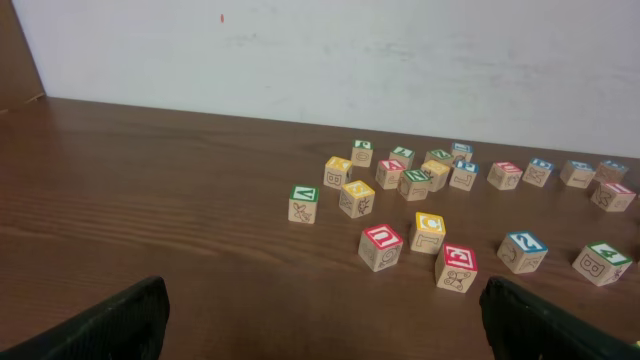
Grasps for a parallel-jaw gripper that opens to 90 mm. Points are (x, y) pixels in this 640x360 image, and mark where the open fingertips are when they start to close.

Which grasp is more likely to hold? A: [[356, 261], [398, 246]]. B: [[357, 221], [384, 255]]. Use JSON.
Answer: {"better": "A", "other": "finger_hits_object"}

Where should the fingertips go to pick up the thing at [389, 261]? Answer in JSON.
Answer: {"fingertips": [[358, 261], [403, 256]]}

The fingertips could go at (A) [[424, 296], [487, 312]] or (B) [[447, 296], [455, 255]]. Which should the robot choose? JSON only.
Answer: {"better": "B", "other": "misses"}

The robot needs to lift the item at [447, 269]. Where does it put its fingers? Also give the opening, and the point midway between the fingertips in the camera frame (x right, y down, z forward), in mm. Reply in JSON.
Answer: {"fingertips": [[424, 267], [479, 281]], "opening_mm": 52, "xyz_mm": [125, 90, 313]}

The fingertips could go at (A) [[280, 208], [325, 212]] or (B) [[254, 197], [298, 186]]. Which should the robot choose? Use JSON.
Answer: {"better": "A", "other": "misses"}

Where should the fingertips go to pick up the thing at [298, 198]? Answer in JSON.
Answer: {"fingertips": [[281, 207], [325, 213]]}

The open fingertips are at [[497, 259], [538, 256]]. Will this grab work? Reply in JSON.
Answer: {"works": true}

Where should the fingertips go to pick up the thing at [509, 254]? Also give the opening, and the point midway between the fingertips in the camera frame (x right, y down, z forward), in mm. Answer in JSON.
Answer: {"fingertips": [[483, 235], [559, 282]], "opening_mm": 82, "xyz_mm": [208, 81, 341]}

